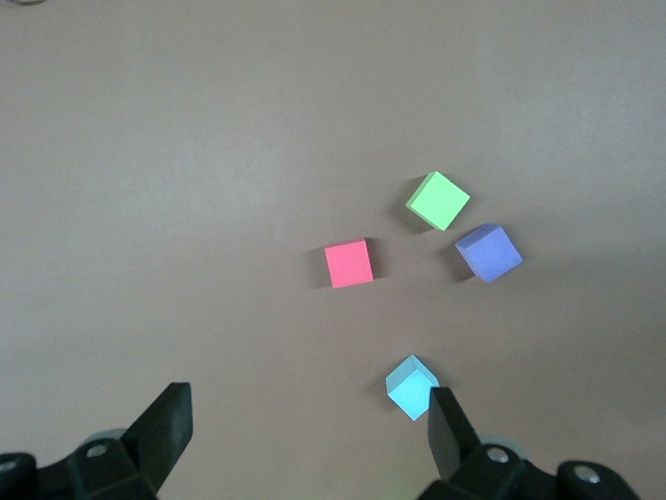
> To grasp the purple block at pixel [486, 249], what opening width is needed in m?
That'd be about 0.066 meters.
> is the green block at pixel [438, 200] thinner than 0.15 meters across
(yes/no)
Yes
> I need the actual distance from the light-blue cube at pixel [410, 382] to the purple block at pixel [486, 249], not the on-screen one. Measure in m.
0.227 meters or so.
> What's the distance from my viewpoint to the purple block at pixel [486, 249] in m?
Looks like 0.574 meters.
